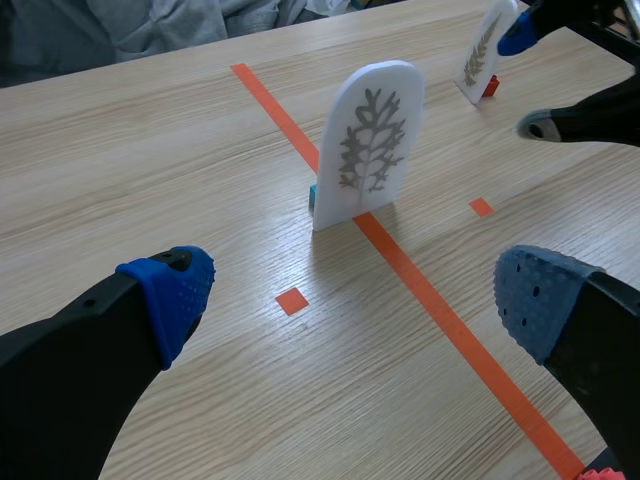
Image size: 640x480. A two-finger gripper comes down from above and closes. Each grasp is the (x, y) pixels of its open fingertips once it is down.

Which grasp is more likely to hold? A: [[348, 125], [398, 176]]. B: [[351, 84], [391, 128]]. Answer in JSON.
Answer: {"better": "B", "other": "misses"}

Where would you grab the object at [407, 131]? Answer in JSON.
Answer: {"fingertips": [[328, 96], [438, 107]]}

